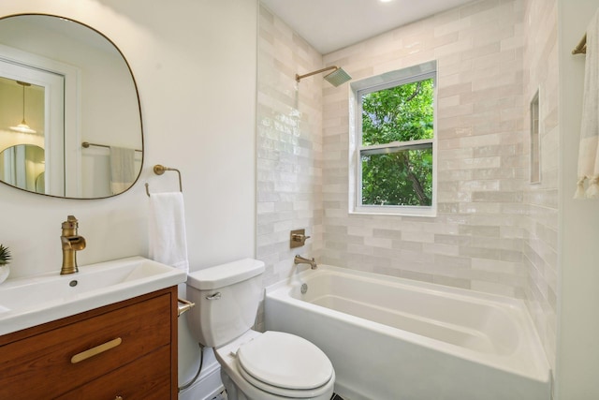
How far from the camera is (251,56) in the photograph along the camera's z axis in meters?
1.96

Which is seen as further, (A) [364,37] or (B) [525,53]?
(A) [364,37]

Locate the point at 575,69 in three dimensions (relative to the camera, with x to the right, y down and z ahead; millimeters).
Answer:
(1058, -499, 1011)

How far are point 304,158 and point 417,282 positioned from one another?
144 centimetres

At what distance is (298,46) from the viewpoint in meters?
2.38

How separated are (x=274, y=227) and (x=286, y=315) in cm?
67

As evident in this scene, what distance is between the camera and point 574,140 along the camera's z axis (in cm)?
102

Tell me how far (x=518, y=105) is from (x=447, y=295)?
1453 mm

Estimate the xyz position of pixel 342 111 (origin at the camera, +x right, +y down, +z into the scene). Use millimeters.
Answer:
(418, -873, 2586)

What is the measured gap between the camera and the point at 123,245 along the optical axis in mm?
1291

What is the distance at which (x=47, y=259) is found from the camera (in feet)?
3.51

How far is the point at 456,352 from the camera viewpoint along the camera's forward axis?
51.1 inches

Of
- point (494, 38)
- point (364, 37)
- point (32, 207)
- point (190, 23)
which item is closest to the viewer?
point (32, 207)

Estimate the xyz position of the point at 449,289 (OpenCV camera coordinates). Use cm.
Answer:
(117, 70, 205)

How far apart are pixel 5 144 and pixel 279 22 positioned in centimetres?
198

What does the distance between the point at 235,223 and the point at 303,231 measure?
2.54ft

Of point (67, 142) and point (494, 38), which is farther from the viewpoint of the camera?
point (494, 38)

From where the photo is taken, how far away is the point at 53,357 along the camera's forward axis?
0.75 m

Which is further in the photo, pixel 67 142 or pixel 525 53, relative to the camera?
pixel 525 53

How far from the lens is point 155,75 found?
4.64 feet

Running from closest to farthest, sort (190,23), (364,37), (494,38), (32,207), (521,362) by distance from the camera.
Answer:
(32,207) < (521,362) < (190,23) < (494,38) < (364,37)

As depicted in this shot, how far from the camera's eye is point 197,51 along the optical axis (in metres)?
1.62

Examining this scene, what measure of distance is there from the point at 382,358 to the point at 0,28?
7.36ft
